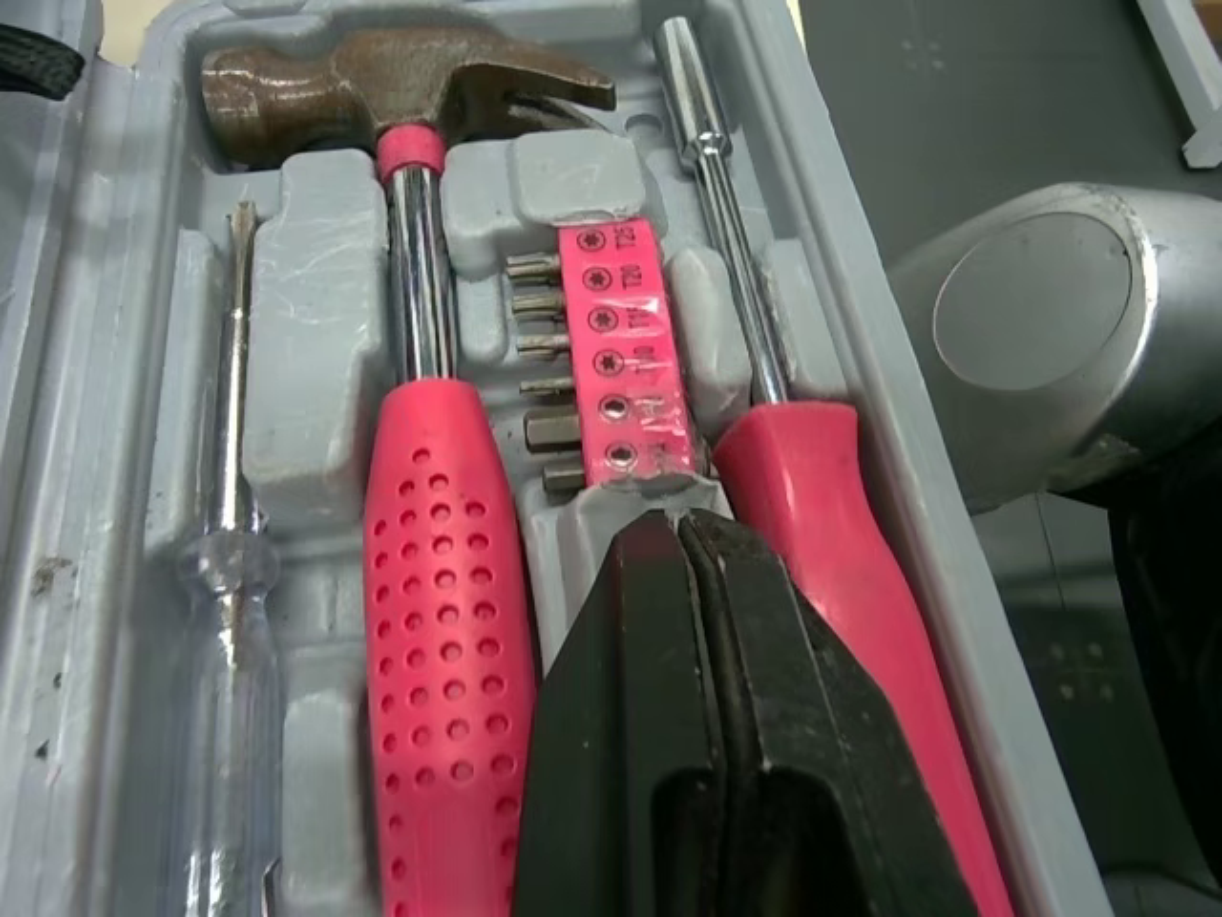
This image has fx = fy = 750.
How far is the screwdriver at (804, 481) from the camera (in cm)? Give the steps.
True span ≈ 1.9 cm
Edge pixels: (735, 511), (858, 459)
Apparent span = √((858 − 735)² + (511 − 459)²) = 134 px
Distance = focal length × true span ÷ apparent span = 750 × 1.9 ÷ 134 = 10.6 cm
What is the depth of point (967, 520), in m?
0.106
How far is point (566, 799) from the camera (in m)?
0.058
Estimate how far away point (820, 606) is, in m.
0.094
